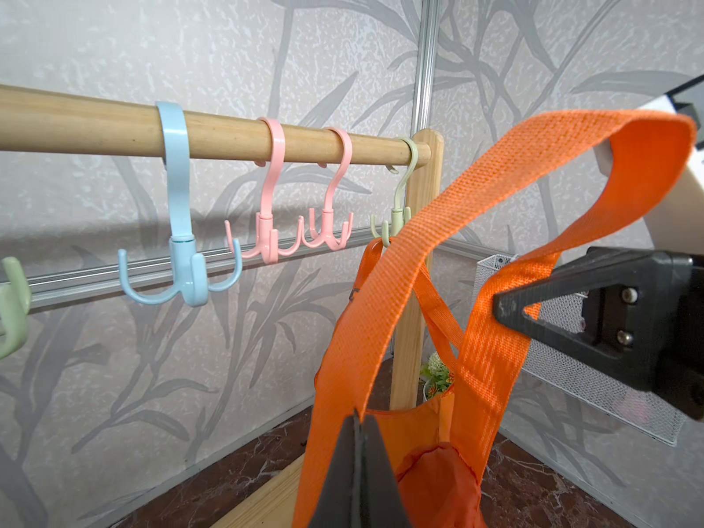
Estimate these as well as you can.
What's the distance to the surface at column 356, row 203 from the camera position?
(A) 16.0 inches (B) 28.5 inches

B

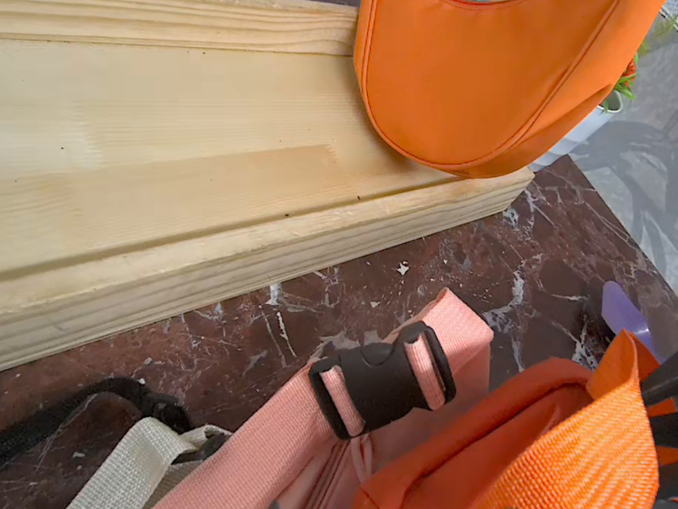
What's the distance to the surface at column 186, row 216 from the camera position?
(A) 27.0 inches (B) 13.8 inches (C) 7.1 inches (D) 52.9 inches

B

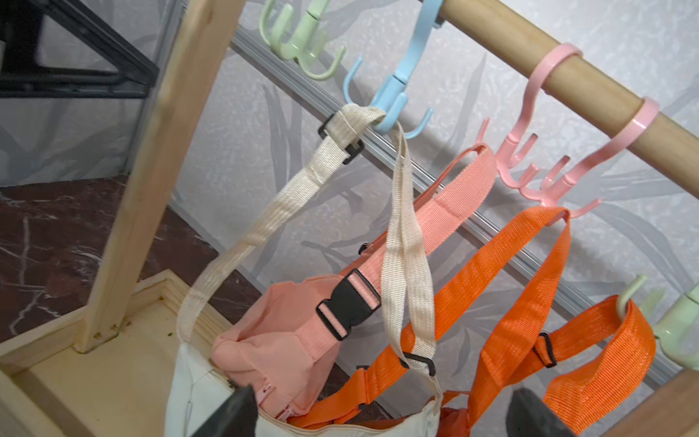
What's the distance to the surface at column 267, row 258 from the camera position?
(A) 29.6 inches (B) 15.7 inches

A

